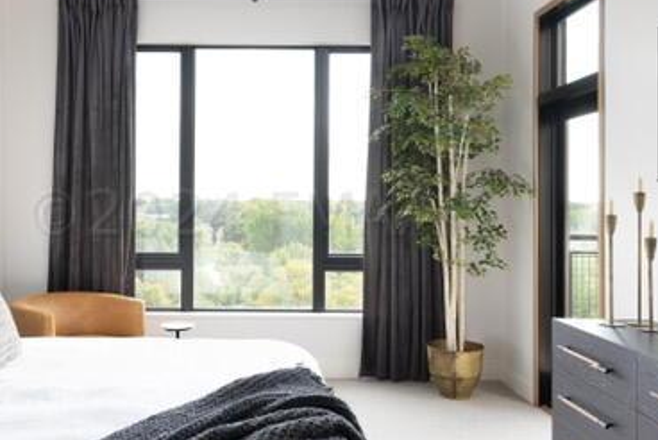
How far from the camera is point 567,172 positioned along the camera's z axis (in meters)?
4.10

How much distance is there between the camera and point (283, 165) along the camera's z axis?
4644 mm

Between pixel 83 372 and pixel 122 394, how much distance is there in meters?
0.36

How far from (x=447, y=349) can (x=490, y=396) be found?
1.36ft

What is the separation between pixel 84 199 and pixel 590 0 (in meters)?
3.31

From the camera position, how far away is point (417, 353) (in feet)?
14.9

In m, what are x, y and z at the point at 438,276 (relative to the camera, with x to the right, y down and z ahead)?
(0.73, 0.38, 4.57)

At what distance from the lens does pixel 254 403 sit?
183 centimetres

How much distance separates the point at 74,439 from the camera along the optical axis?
1672mm

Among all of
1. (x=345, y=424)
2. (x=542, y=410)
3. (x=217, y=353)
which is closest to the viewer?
(x=345, y=424)

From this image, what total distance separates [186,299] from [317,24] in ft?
7.01

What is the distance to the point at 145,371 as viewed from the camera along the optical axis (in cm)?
243

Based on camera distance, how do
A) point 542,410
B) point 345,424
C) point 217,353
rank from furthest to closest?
point 542,410
point 217,353
point 345,424

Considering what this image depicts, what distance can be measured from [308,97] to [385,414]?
2183 mm

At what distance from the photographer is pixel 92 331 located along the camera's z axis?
12.9 ft

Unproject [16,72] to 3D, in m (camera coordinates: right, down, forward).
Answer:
(-2.15, -1.02, 4.29)

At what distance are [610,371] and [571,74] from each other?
2088mm

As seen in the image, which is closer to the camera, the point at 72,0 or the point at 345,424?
the point at 345,424

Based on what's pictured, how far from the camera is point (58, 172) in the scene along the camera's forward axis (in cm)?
427

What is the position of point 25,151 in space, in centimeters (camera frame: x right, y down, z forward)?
(-209, -48, 431)

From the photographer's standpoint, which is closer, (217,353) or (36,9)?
(217,353)

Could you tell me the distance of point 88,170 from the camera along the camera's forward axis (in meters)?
4.30

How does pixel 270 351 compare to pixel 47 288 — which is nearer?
pixel 270 351
